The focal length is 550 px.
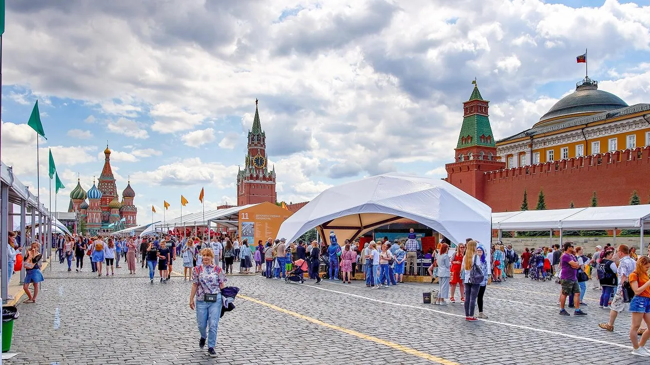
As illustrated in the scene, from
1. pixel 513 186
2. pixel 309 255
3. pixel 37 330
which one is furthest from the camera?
pixel 513 186

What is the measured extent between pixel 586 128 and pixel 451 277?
4407cm

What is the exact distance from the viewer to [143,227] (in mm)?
53969

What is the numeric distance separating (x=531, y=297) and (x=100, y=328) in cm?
1006

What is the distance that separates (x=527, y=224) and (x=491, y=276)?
27.4 feet

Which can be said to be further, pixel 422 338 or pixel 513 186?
pixel 513 186

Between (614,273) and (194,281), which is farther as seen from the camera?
(614,273)

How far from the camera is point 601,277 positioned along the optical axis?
11.5 metres

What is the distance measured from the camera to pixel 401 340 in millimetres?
8023

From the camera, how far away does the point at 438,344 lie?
25.5 feet

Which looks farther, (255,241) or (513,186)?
(513,186)

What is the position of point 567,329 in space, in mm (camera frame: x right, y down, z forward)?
(3992, 2419, 9062)

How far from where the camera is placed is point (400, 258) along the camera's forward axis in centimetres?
1731

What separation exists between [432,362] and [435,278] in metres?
11.4

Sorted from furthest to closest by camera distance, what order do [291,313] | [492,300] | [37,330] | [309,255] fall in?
[309,255]
[492,300]
[291,313]
[37,330]

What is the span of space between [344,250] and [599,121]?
40198mm

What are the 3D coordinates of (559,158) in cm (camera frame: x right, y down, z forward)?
(2260, -231, 5300)

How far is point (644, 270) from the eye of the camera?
7426 millimetres

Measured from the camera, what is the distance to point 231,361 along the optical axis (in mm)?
6773

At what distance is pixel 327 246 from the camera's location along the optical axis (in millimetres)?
22938

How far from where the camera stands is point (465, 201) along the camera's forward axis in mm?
19969

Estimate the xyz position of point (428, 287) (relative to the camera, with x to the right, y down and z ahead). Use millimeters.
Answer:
(2993, 3059, 15984)

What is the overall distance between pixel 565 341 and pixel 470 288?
206 centimetres
